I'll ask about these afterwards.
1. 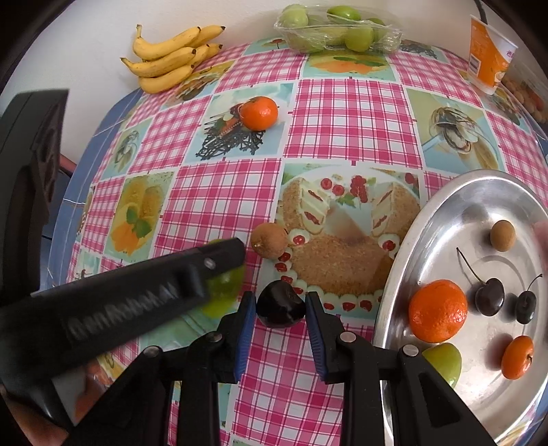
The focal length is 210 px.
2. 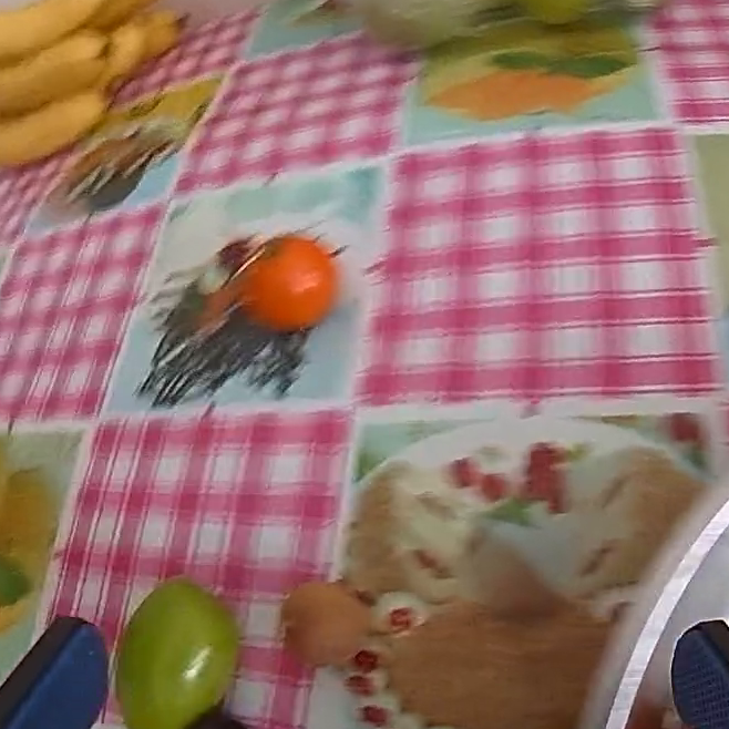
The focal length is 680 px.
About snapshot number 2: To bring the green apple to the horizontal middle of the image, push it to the right.
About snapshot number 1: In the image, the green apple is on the right.
